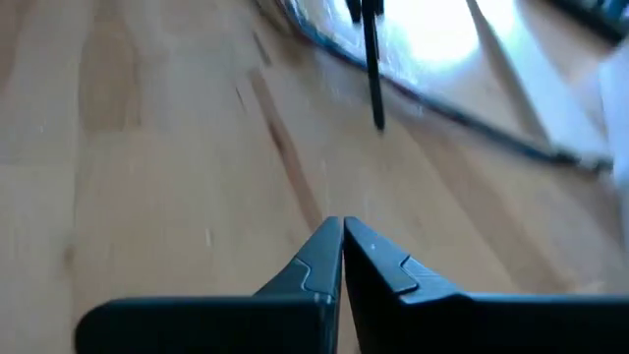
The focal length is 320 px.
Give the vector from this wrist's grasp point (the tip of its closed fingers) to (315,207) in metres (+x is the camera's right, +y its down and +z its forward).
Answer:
(-0.011, -0.004, 0.044)

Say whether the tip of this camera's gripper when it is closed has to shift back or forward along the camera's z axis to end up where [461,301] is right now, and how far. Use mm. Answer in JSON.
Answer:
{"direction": "back", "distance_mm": 70}

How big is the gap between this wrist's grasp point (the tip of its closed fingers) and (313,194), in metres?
0.05

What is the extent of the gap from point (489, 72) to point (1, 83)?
34.0 cm

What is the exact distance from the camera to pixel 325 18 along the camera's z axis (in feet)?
0.89

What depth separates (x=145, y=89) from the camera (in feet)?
0.58

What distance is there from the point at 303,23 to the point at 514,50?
211 millimetres

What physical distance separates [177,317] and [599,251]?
0.23 meters

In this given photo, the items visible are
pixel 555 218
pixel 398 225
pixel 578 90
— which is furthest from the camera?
pixel 578 90

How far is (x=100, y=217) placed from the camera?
12.7cm

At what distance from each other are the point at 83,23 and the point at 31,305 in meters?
0.18

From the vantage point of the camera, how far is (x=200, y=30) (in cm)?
22.2

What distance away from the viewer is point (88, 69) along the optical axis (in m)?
0.18

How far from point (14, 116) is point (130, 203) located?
0.244ft

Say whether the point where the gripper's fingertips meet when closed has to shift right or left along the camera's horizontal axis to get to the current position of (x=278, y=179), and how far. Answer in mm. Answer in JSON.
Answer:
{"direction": "left", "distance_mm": 29}

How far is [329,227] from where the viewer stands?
9.4 cm

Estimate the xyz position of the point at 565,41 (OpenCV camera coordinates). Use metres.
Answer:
(0.302, -0.164, 0.381)

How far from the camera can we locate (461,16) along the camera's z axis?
353 millimetres

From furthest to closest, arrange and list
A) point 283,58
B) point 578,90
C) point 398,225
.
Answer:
point 578,90 → point 283,58 → point 398,225

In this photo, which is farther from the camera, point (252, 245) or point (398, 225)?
point (398, 225)

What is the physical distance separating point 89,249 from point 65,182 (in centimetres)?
3.5

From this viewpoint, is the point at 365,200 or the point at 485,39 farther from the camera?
the point at 485,39

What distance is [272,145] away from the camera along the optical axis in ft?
0.56

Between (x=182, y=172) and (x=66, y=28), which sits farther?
(x=66, y=28)

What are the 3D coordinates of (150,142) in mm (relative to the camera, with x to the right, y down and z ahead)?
(-81, -18, 155)

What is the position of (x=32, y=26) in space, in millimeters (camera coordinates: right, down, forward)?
(-168, -90, 188)

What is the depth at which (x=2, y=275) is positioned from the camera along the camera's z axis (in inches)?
4.22
